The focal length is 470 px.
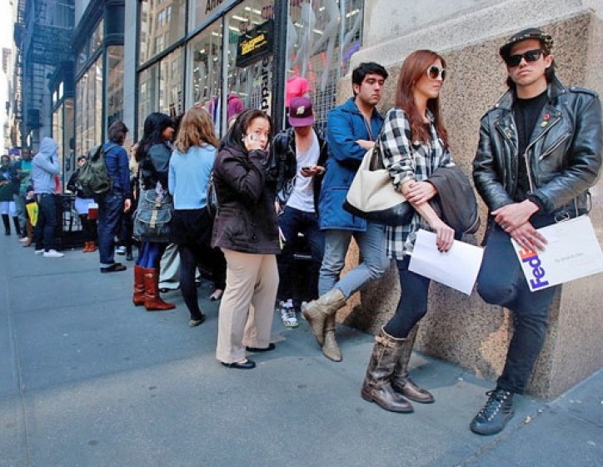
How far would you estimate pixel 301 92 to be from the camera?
5559mm

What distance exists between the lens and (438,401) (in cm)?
274

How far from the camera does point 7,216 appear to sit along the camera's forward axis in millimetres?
11500

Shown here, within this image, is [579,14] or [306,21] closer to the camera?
[579,14]

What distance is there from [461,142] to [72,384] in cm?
296

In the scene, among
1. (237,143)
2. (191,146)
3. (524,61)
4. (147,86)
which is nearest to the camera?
(524,61)

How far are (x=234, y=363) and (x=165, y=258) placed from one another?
2.56m

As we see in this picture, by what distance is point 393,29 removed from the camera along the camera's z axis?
376cm

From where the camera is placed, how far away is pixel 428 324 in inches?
132

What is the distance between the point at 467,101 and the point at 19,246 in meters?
9.18

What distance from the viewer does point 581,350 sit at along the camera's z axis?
9.50 ft

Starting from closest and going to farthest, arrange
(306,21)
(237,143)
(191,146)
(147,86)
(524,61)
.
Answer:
1. (524,61)
2. (237,143)
3. (191,146)
4. (306,21)
5. (147,86)

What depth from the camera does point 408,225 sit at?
2514mm

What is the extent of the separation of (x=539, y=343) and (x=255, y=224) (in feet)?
5.89

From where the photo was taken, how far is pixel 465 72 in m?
3.10

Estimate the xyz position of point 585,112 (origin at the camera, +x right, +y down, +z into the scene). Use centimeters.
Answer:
(132, -56, 217)

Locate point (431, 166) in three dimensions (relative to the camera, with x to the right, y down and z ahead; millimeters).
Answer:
(702, -361, 2514)

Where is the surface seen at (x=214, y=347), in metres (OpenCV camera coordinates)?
(-0.67, 0.87, 3.58)

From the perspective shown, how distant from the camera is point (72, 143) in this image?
778 inches

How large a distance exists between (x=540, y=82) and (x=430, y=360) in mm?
1948

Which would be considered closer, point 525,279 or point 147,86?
point 525,279

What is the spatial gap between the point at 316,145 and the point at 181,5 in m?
6.93
